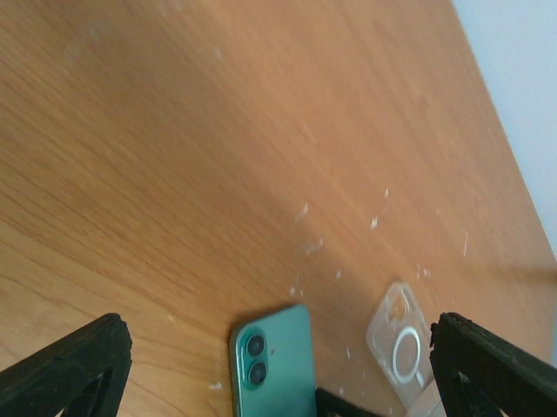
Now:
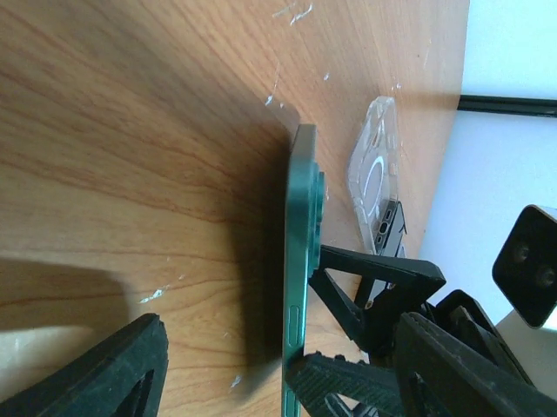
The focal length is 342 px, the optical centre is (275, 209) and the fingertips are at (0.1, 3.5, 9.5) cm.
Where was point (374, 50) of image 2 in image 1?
[387, 253]
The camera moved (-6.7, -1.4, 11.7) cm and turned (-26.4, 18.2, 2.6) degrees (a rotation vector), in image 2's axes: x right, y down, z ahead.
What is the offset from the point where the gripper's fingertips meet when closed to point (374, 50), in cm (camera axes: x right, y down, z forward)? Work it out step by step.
In image 1: (387, 253)
Lens distortion: small
Without the rotation = (387, 253) rotated by (26.4, -18.2, -2.6) degrees = (274, 89)
Parallax in x = 274 - 374 = -100 px
Pixels from centre = 274 - 275 = -1 px
Depth = (focal length * move right - pixels from centre * move ahead) / parallax = (342 * (-6.7) - (-1) * 11.7) / (-100) = (-2291.4 - (-11.7)) / (-100) = -2279.7 / (-100) = 22.8 cm
Right of the camera = (x - centre x) * depth / focal length = (374 - 275) * 22.8 / 342 = 6.6 cm
Down from the camera = (y - centre y) * depth / focal length = (50 - 209) * 22.8 / 342 = -10.6 cm
From the fingertips = (right, down, depth) - fingertips = (6.6, -10.6, 22.8) - (0.1, 3.5, 9.5) = (6.5, -14.1, 13.3) cm
Between the fingers? no
